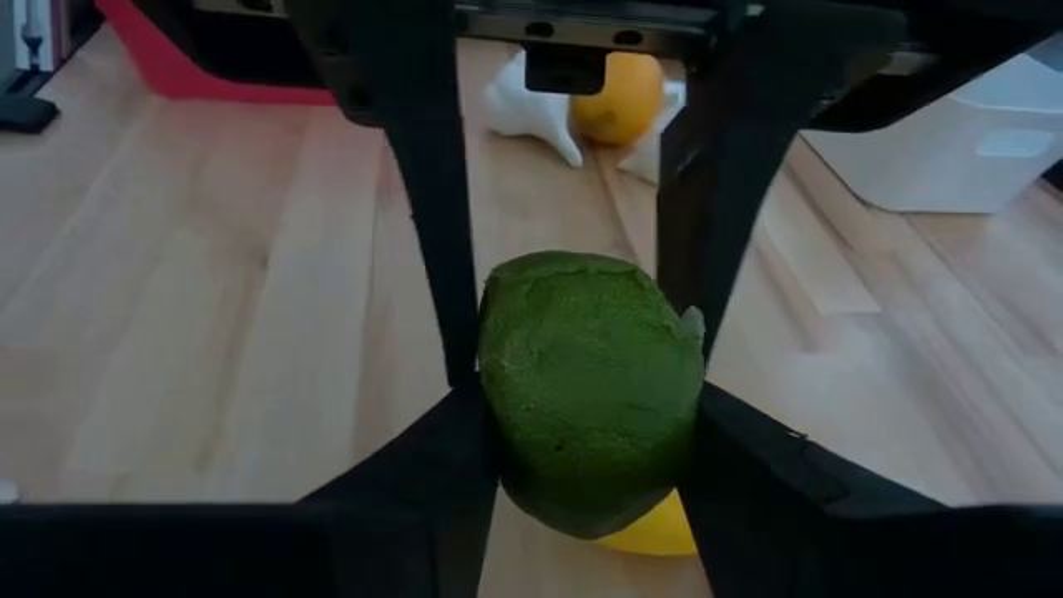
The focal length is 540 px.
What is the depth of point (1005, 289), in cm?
32.7
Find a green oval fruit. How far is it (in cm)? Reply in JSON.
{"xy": [592, 367], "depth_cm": 8.5}
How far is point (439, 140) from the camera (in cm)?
10.2
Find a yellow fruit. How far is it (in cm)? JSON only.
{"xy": [615, 113], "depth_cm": 33.8}
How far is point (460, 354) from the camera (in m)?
0.11
